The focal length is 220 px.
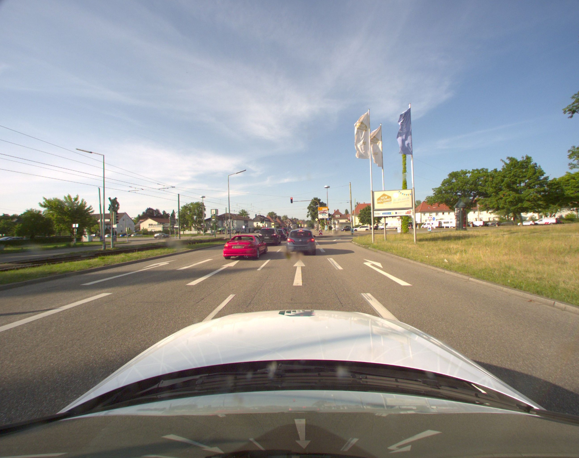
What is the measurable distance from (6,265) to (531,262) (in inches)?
982

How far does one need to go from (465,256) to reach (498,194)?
135ft

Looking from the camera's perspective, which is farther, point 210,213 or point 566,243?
point 210,213

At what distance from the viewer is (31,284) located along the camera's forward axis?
6158 millimetres

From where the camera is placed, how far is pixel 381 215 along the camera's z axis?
1782cm

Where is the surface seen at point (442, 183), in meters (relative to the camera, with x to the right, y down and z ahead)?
(38.60, -11.28, 56.03)

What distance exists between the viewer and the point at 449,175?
170 feet

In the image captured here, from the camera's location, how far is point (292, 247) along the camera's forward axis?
39.5ft

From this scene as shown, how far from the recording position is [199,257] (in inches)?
469

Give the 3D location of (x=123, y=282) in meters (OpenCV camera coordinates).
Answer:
(-4.96, 1.59, 6.33)

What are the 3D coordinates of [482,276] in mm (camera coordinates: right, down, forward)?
(5318, 1353, 6095)

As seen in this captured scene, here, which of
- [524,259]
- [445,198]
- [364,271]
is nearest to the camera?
[364,271]

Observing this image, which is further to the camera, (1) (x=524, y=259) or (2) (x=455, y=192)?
(2) (x=455, y=192)

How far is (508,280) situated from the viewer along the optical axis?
18.1 feet

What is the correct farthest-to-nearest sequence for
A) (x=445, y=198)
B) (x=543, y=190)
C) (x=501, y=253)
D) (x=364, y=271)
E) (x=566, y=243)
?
(x=445, y=198)
(x=543, y=190)
(x=566, y=243)
(x=501, y=253)
(x=364, y=271)

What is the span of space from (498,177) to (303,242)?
142ft

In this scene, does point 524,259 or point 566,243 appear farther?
point 566,243

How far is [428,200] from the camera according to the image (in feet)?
191

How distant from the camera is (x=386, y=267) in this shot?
323 inches

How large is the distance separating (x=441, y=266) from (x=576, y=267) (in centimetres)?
422

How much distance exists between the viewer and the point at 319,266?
850cm

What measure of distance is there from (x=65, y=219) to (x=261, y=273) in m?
60.3

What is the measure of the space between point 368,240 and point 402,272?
1353 centimetres
